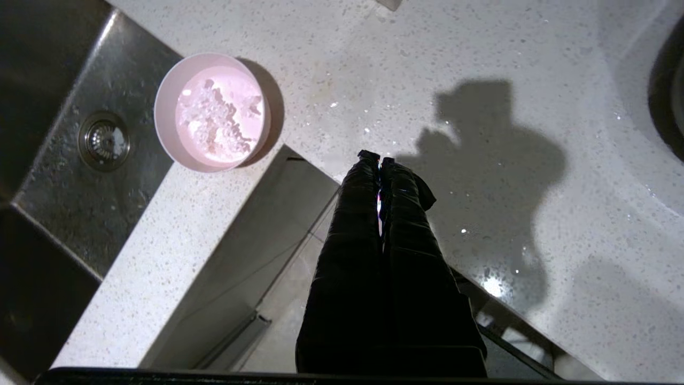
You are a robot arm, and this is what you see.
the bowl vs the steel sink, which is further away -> the steel sink
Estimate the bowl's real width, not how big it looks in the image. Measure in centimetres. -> approx. 11.9 cm
